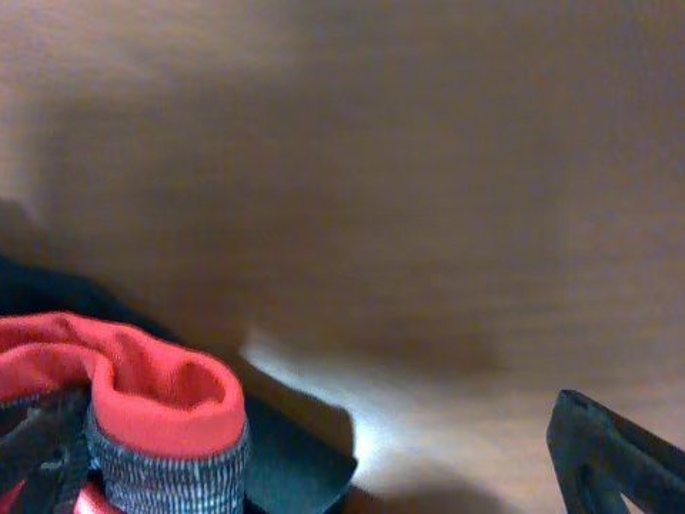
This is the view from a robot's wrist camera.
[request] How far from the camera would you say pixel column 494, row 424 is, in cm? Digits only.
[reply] 11.3
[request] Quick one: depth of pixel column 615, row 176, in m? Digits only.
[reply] 0.108
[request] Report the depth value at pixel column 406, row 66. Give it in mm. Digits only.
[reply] 99
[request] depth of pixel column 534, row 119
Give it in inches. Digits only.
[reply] 4.1
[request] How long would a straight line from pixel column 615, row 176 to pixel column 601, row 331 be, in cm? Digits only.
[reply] 3.7
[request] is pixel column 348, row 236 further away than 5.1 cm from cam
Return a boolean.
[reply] true
